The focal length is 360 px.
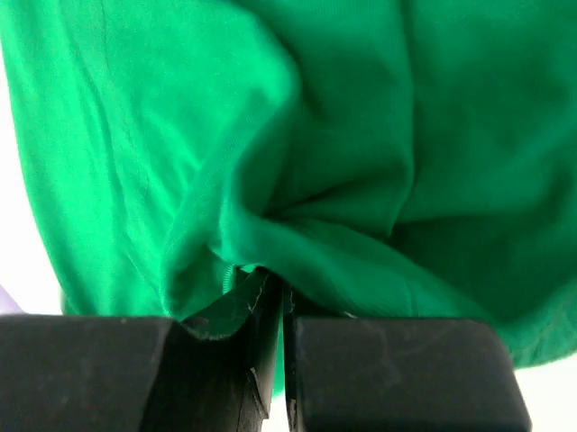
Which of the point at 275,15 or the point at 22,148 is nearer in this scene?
the point at 275,15

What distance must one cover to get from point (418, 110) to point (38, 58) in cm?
18.7

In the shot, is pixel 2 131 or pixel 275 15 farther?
pixel 2 131

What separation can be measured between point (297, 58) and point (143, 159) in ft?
0.320

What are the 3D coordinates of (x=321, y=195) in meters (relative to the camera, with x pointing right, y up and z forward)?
(0.009, 0.007, 0.128)

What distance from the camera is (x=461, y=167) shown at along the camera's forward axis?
108mm

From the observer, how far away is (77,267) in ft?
0.800

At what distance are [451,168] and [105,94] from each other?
0.153 meters

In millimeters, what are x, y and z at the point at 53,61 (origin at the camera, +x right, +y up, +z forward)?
(-119, 75, 173)

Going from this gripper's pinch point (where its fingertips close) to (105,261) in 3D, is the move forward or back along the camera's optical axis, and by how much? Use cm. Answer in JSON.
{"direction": "forward", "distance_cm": 8.2}

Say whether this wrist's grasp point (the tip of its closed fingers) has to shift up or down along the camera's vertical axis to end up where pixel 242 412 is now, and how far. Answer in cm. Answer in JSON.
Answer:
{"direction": "down", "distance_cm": 1.8}

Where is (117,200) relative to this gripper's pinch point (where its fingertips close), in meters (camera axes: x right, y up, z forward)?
(-0.096, 0.026, 0.050)

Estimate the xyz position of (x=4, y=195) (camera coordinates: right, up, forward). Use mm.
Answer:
(-290, 18, 348)

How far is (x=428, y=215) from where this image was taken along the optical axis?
4.54 inches

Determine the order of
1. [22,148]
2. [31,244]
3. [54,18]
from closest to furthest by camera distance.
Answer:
[54,18] → [22,148] → [31,244]

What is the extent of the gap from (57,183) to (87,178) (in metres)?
0.029

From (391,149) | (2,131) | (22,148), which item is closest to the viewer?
(391,149)

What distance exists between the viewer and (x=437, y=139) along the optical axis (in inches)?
4.25

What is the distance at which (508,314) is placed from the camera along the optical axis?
0.371 ft

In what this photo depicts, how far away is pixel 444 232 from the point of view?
0.117 m

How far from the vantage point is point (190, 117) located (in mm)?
146

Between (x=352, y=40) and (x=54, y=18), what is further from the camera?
(x=54, y=18)

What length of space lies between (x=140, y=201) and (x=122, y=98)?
0.178 ft

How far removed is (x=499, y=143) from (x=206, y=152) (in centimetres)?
10.5

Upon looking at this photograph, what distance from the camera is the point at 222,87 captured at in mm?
133

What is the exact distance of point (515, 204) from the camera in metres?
0.104

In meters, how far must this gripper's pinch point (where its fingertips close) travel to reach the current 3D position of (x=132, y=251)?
0.113
